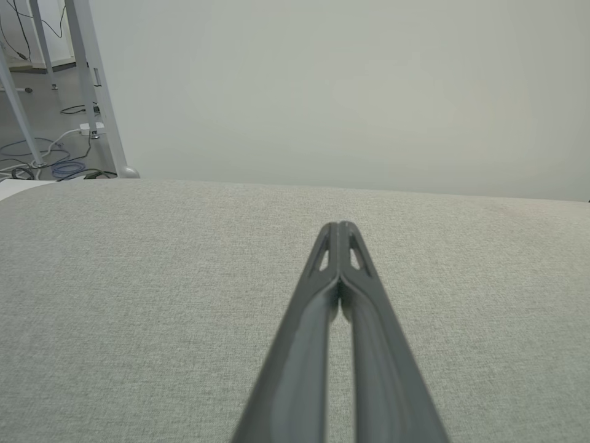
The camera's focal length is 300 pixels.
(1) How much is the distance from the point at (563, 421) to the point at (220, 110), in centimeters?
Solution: 67.0cm
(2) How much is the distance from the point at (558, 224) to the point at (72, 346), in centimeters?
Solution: 58.7cm
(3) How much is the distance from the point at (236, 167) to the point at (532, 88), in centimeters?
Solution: 64.6cm
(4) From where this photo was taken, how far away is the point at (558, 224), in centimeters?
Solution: 40.4cm
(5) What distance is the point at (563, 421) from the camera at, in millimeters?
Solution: 188mm
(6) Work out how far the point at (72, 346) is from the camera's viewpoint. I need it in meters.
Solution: 0.232m
